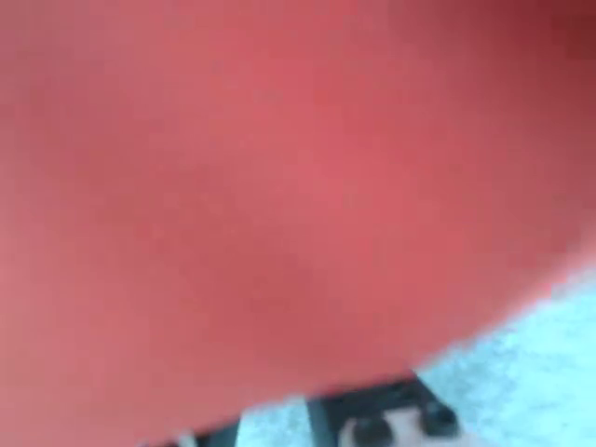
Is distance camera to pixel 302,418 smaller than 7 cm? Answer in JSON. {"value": false}
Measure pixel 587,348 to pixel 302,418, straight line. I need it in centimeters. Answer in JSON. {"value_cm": 9.2}
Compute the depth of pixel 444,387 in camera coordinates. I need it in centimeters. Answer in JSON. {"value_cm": 13.4}
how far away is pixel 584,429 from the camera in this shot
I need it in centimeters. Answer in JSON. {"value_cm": 14.0}
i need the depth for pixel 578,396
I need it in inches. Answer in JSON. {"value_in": 5.3}
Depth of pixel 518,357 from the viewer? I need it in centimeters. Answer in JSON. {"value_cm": 13.0}
